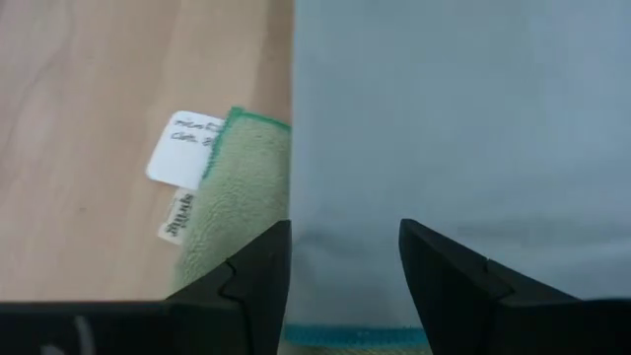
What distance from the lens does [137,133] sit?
0.147m

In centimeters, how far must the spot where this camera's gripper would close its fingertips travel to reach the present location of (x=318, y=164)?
3.9

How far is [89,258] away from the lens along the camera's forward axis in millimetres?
135

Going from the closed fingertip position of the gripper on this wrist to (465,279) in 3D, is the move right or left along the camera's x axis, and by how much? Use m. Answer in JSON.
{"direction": "right", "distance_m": 0.021}

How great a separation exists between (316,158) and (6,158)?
0.473ft

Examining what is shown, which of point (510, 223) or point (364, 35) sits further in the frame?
point (364, 35)

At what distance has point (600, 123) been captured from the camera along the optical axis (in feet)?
0.446

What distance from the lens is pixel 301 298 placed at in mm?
123

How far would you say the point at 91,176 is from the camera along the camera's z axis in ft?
0.470

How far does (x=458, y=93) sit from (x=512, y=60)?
0.030 meters

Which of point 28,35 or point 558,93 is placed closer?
point 558,93

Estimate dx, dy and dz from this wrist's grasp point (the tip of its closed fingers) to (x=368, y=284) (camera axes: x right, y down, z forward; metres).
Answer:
(0.009, 0.022, 0.015)

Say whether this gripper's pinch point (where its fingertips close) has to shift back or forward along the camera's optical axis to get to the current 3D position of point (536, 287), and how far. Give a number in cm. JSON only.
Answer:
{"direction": "back", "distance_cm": 4.8}

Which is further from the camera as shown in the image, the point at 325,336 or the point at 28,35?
the point at 28,35

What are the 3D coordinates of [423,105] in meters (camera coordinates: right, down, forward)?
(0.047, -0.033, 0.141)

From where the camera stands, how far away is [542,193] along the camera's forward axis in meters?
0.129

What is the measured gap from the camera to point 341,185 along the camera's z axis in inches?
5.29

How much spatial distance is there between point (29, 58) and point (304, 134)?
0.145 meters

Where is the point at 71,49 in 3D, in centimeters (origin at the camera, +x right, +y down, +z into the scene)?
(-12.4, -6.6, 15.8)

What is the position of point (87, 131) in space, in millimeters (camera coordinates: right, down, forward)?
(-108, -23, 148)

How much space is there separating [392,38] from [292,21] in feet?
0.164

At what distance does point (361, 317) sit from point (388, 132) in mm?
76

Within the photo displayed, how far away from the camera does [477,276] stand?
0.217ft

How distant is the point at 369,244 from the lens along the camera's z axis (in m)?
0.128

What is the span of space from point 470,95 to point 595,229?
7.3 cm
